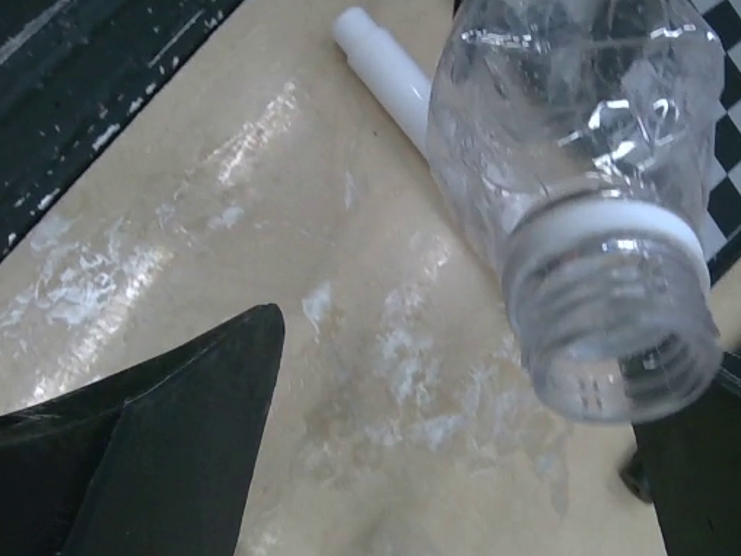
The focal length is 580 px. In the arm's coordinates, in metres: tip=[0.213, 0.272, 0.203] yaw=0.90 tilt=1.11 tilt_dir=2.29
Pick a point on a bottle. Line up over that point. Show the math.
Bottle: pixel (565, 137)
Spot straight below the gripper: (446, 318)
Error right in the picture ≈ -0.002 m
Error up in the picture ≈ 0.024 m
Picture right, in the arm's axes = (cos(yaw), sin(yaw)) = (cos(0.90), sin(0.90)) = (0.622, 0.783)
Picture up, in the arm's axes = (-sin(yaw), cos(yaw)) = (-0.783, 0.622)
Move = error right × picture right + error up × picture up = -0.002 × (0.622, 0.783) + 0.024 × (-0.783, 0.622) = (-0.020, 0.013) m
New position = tip + move = (0.213, 0.272) + (-0.020, 0.013) = (0.193, 0.285) m
Distance to move = √((-0.020)² + 0.013²) = 0.024 m
Already lined up (within 0.02 m)? 0.024 ≥ 0.02, so no
